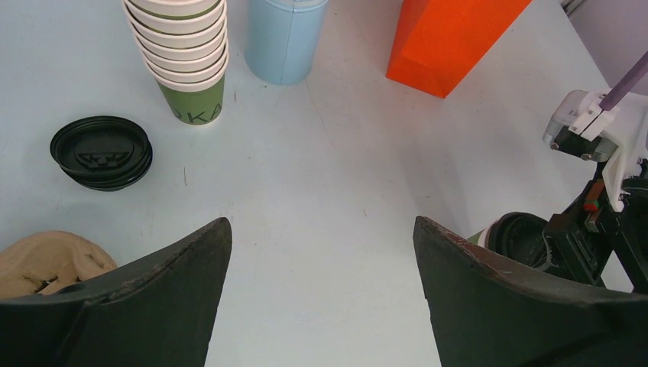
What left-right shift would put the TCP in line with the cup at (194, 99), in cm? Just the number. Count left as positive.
15
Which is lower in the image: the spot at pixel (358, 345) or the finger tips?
the spot at pixel (358, 345)
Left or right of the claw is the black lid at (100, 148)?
left
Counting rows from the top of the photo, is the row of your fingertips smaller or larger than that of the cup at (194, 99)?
larger
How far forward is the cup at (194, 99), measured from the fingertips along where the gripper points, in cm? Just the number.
23
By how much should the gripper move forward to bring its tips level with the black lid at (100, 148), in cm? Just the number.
19
